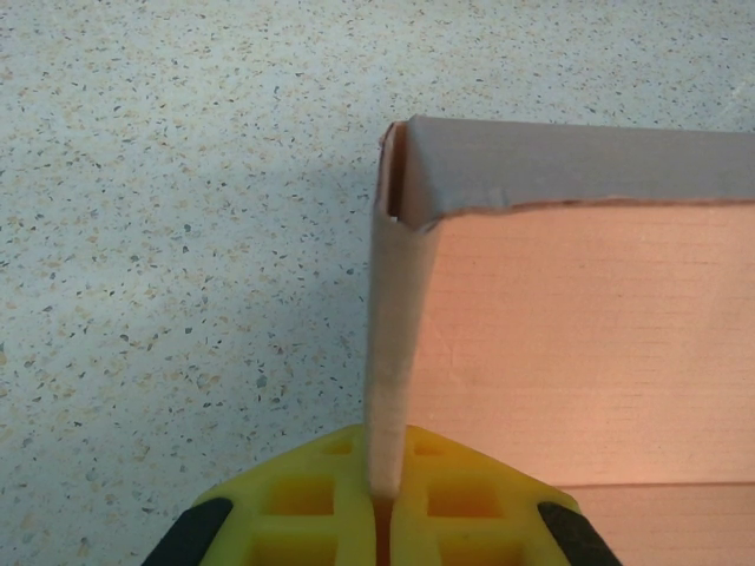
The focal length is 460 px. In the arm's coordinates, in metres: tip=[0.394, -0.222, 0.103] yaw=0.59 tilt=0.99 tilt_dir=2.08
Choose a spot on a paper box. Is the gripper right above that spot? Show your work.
Paper box: at (562, 294)
Spot straight below the gripper: (383, 451)
Gap right in the picture ≈ 0.037 m
Gap up in the picture ≈ 0.030 m
Picture right, in the arm's axes = (cos(yaw), sin(yaw)) = (cos(0.59), sin(0.59)) = (0.831, 0.556)
Picture up, in the arm's axes = (-sin(yaw), cos(yaw)) = (-0.556, 0.831)
Move = gap right × picture right + gap up × picture up = 0.037 × (0.831, 0.556) + 0.030 × (-0.556, 0.831) = (0.014, 0.046) m
Target = tip + move = (0.394, -0.222) + (0.014, 0.046) = (0.408, -0.176) m
Distance to move = √(0.014² + 0.046²) = 0.048 m
Lined up (within 0.02 m)? 0.048 ≥ 0.02, so no
